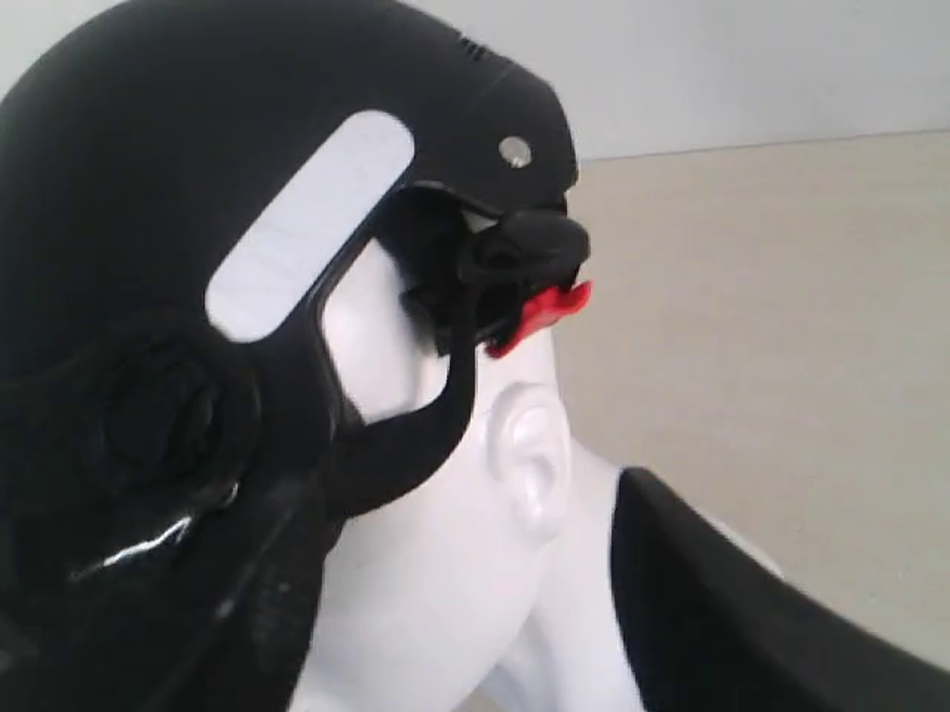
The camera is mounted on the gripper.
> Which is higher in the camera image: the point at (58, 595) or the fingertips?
the fingertips
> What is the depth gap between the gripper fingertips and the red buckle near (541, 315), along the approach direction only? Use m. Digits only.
0.084
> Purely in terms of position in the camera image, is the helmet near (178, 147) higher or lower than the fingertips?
higher
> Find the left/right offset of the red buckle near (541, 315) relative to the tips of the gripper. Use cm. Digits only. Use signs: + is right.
2.0
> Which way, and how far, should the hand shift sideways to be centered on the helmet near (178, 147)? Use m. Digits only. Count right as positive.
-0.071
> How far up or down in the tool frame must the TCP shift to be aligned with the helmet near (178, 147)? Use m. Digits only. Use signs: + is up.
0.049
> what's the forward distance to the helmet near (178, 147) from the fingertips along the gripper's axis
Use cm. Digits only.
8.5
